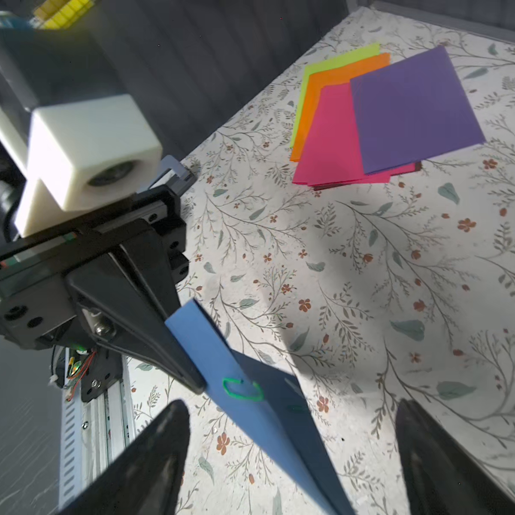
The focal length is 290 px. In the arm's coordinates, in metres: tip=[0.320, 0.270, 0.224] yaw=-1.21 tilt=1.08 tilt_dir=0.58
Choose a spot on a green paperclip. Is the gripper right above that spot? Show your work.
Green paperclip: at (241, 388)
Going straight down, the gripper lands at: (384, 441)
Offset right in the image ≈ -0.030 m
Offset up in the image ≈ 0.012 m
Image right, in the arm's axes = (cos(yaw), sin(yaw)) = (cos(-1.21), sin(-1.21)) = (0.353, -0.936)
Image up, in the arm's axes = (-sin(yaw), cos(yaw)) = (0.936, 0.353)
Move = offset right * image right + offset up * image up = -0.030 * (0.353, -0.936) + 0.012 * (0.936, 0.353) = (0.001, 0.032) m
Target = tip + move = (0.320, 0.270) + (0.001, 0.032) = (0.321, 0.302) m
Length of the move = sqrt(0.001^2 + 0.032^2) = 0.032 m
Lined up (within 0.02 m)? 0.032 >= 0.02, so no
